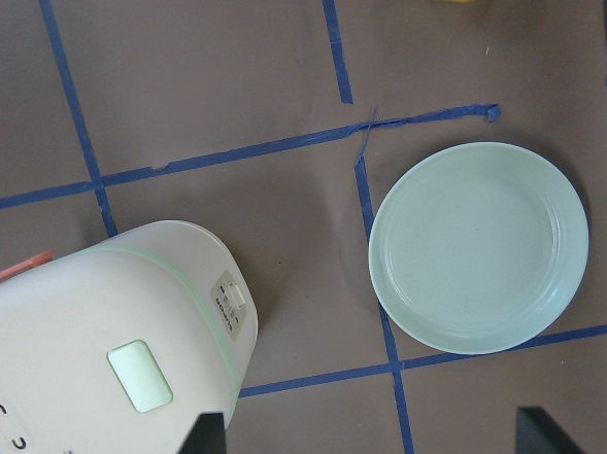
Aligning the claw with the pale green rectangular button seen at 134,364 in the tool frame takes 5.2 inches left and 1.0 inches down.
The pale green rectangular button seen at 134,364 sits 7.3 inches from the gripper's fingertips.
